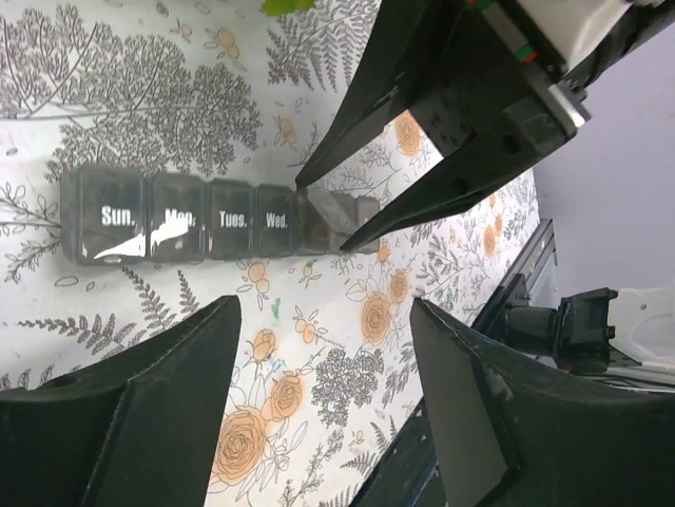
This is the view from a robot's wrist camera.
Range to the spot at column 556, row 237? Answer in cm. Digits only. 75
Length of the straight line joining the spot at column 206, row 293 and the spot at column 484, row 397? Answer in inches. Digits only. 7
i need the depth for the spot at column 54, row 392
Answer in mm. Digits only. 63
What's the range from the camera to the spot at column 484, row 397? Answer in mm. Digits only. 79
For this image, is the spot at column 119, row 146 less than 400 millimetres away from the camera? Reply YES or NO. YES.
